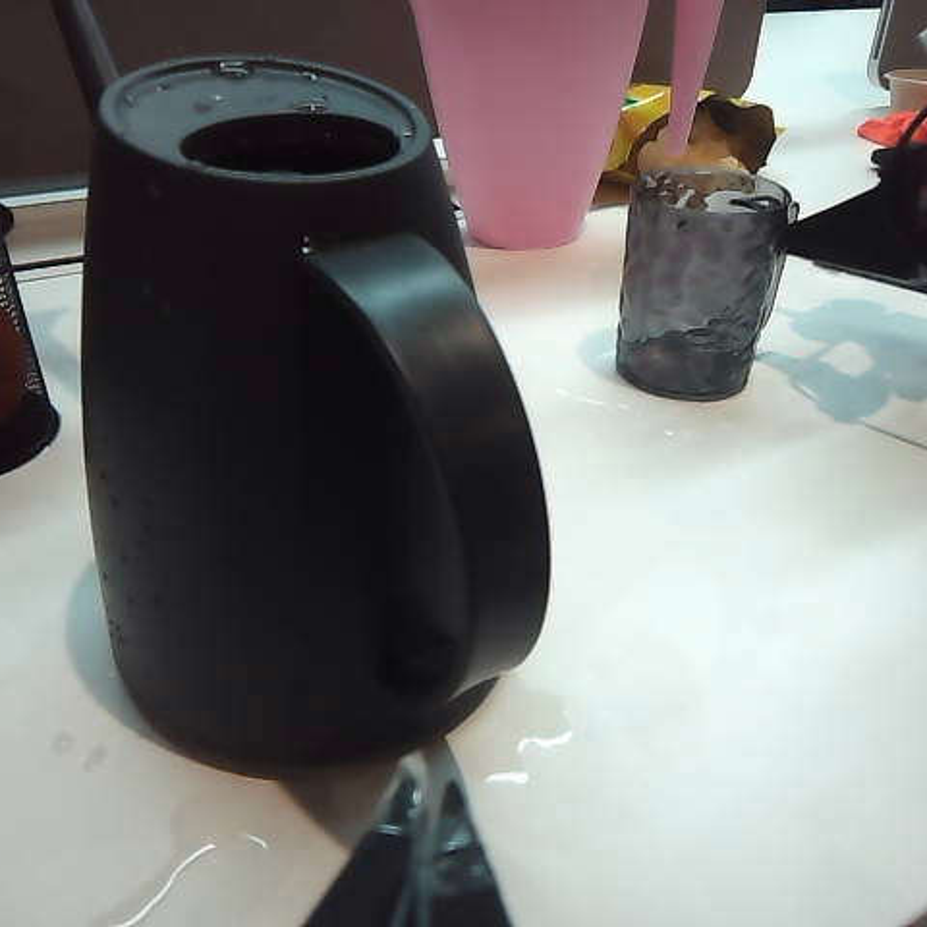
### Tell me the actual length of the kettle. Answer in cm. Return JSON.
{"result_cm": 20.3}

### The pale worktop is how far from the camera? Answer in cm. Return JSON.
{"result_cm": 31.3}

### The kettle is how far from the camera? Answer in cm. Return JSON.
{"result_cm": 20.5}

